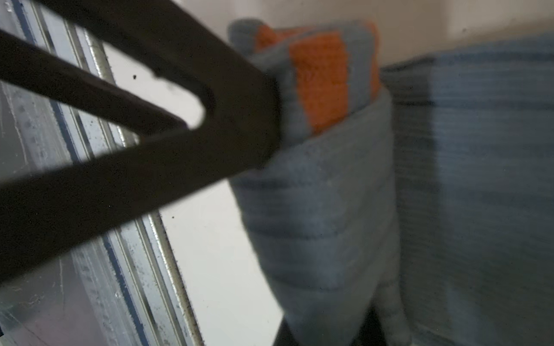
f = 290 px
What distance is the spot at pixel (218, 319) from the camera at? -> The depth is 18.5 cm.
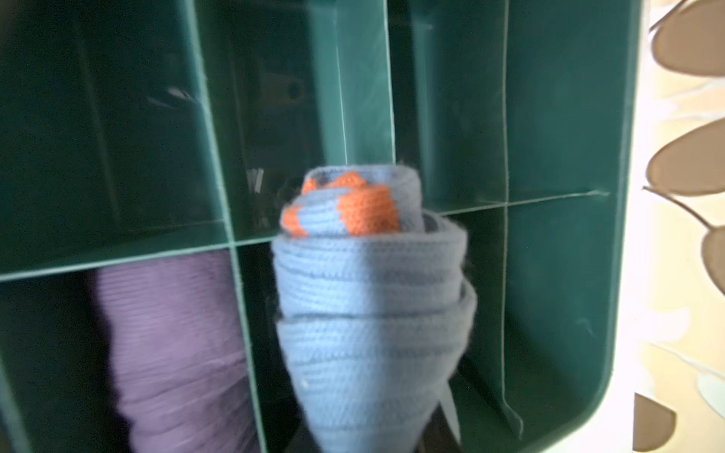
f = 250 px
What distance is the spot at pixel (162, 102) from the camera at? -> The depth is 12.4 cm.
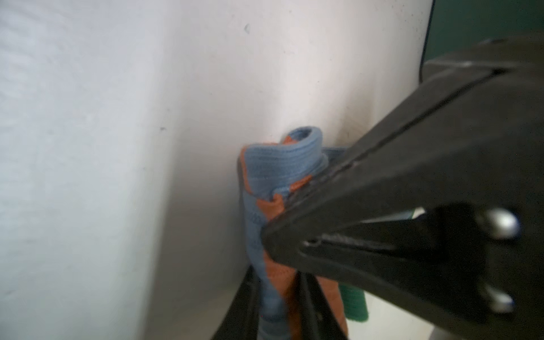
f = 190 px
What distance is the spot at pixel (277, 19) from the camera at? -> The depth is 8.8 cm.
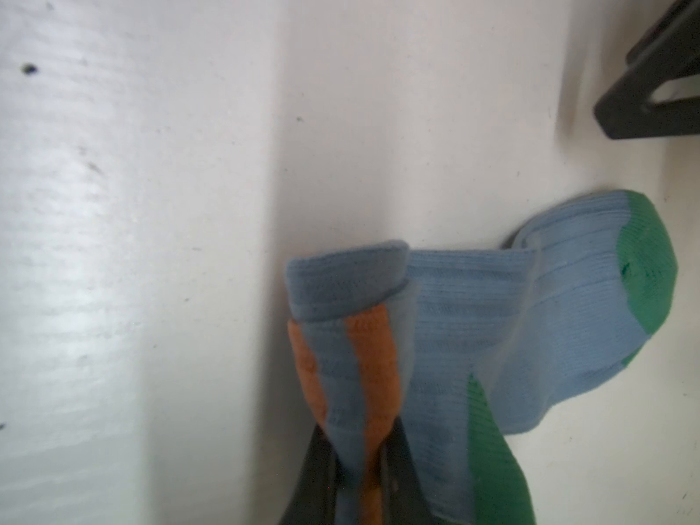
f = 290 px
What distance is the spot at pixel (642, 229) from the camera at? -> The depth is 14.6 cm.
